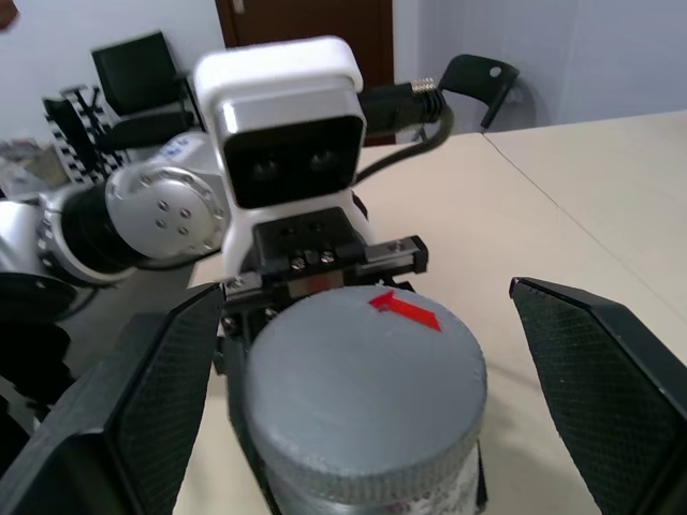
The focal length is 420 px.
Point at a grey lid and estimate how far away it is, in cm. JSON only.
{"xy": [366, 399], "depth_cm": 8.2}
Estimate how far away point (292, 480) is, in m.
0.079
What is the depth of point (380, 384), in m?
0.084
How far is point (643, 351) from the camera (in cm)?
6.3
